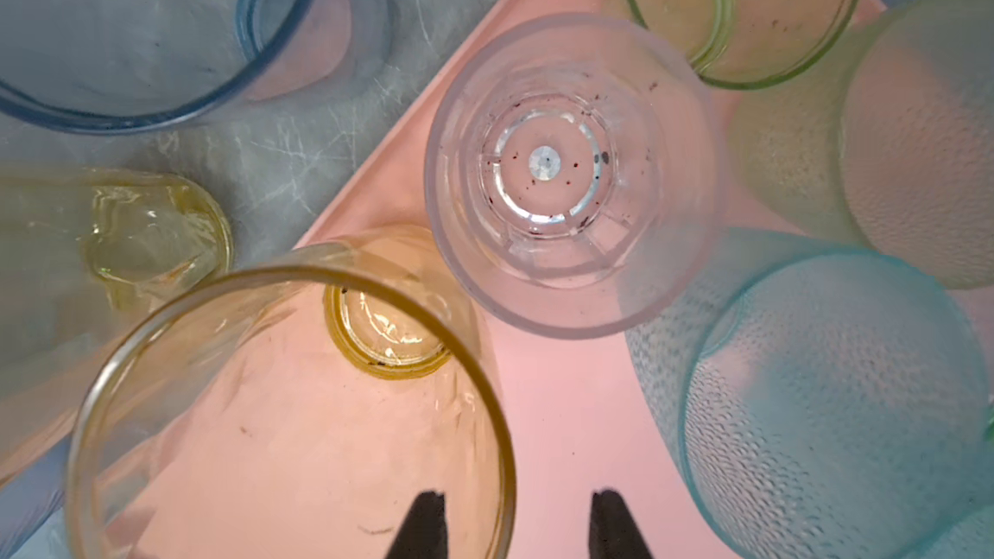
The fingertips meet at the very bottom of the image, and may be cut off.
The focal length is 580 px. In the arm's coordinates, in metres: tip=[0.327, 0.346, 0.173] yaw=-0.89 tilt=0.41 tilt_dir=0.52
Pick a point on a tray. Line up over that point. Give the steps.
Tray: at (585, 431)
Going straight down, the gripper lands at: (527, 470)
Gap right in the image ~ 0.035 m
Gap up in the image ~ -0.057 m (as if seen from straight overhead; perspective puts the point's pixel above the landing spot)
Image right, in the arm's axes = (cos(yaw), sin(yaw)) = (cos(-0.89), sin(-0.89)) = (0.629, -0.777)
Image up, in the arm's axes = (-sin(yaw), cos(yaw)) = (0.777, 0.629)
Move = gap right * image right + gap up * image up = 0.035 * (0.629, -0.777) + (-0.057) * (0.777, 0.629) = (-0.022, -0.063) m
New position = tip + move = (0.327, 0.346) + (-0.022, -0.063) = (0.305, 0.283) m
Length of the move = sqrt((-0.022)**2 + (-0.063)**2) = 0.067 m
Lined up already (within 0.02 m)? 0.067 >= 0.02, so no
